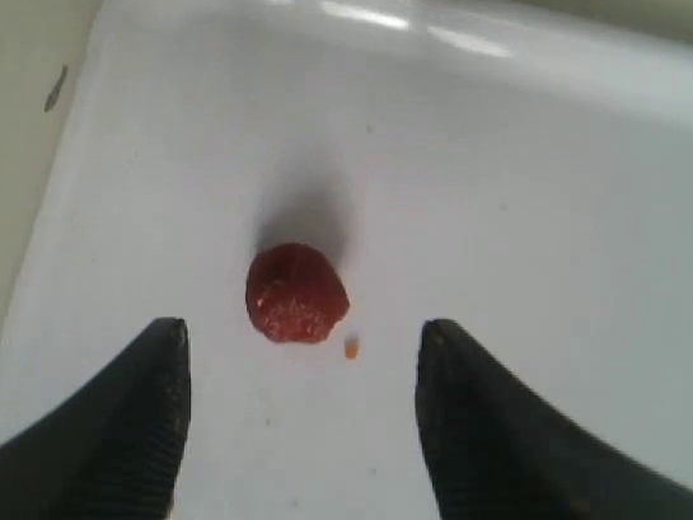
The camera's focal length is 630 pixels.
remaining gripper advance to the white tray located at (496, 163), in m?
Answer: 0.069 m.
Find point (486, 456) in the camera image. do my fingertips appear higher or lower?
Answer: Higher.
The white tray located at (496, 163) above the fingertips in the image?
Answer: Yes.
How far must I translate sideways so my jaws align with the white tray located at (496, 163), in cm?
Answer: Right 5.7 cm.
